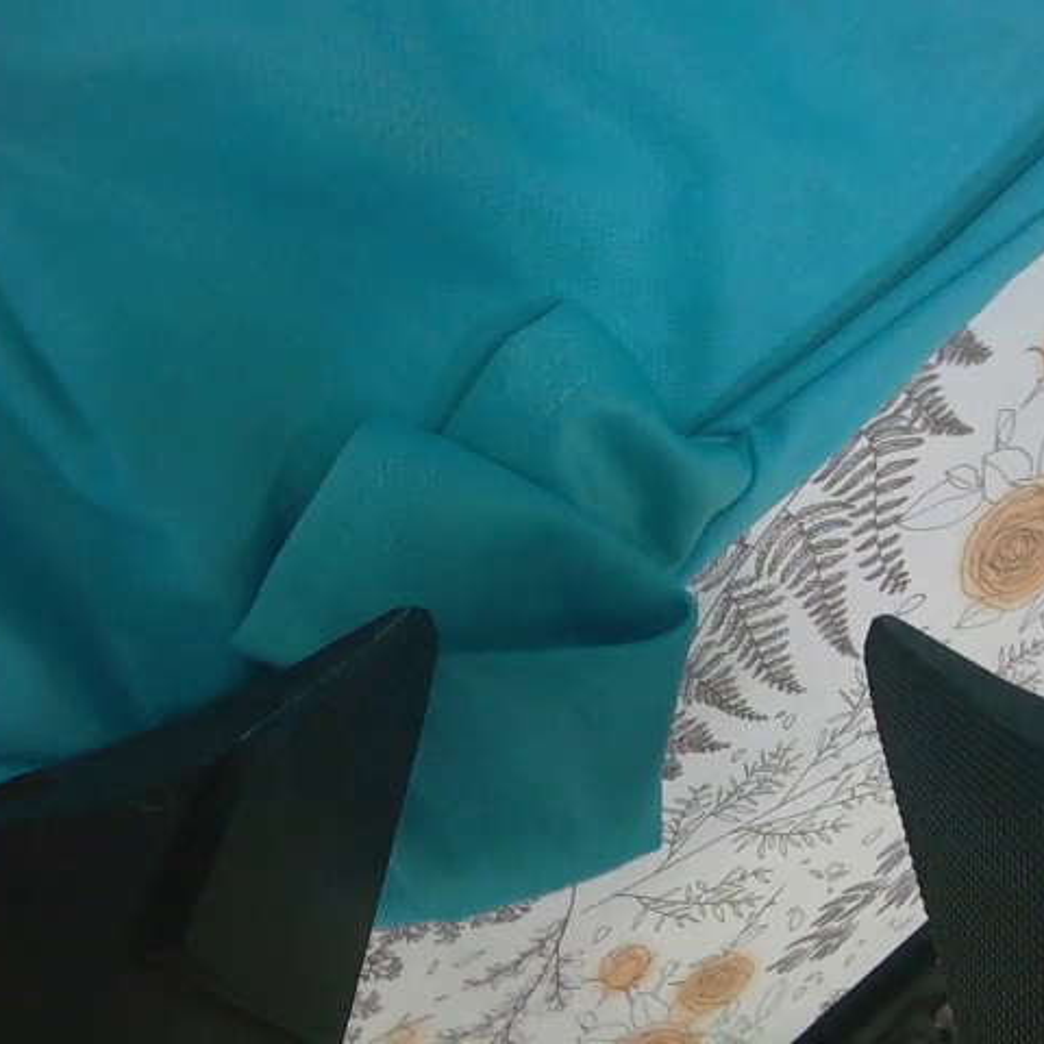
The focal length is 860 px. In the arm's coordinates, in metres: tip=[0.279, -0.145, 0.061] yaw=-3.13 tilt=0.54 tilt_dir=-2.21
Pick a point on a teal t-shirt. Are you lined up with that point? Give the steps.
Teal t-shirt: at (516, 523)
Going straight down, the gripper lands at: (616, 590)
Gap right in the image ≈ -0.018 m
Gap up in the image ≈ 0.015 m
Image right, in the arm's axes = (cos(yaw), sin(yaw)) = (cos(-3.13), sin(-3.13)) = (-1.000, -0.012)
Image up, in the arm's axes = (-sin(yaw), cos(yaw)) = (0.012, -1.000)
Move = gap right * image right + gap up * image up = -0.018 * (-1.000, -0.012) + 0.015 * (0.012, -1.000) = (0.018, -0.015) m
Target = tip + move = (0.279, -0.145) + (0.018, -0.015) = (0.297, -0.160) m
Length of the move = sqrt(0.018^2 + (-0.015)^2) = 0.023 m
Lined up (within 0.02 m)? 0.023 >= 0.02, so no
